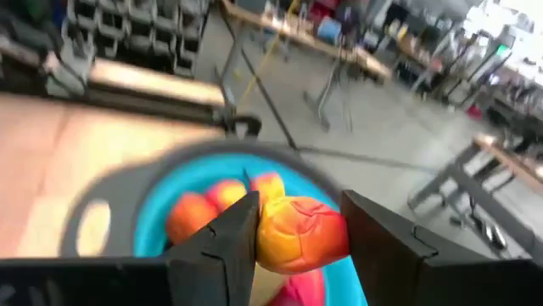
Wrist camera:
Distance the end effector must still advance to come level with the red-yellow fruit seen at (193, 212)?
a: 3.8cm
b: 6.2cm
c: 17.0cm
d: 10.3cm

b

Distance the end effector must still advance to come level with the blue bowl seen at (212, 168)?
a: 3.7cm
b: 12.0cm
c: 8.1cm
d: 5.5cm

b

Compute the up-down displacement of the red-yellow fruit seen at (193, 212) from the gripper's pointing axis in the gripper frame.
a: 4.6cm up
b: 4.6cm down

b

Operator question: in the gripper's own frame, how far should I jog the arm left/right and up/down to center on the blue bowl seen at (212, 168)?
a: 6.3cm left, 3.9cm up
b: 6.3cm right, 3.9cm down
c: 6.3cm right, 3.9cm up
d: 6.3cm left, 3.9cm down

d

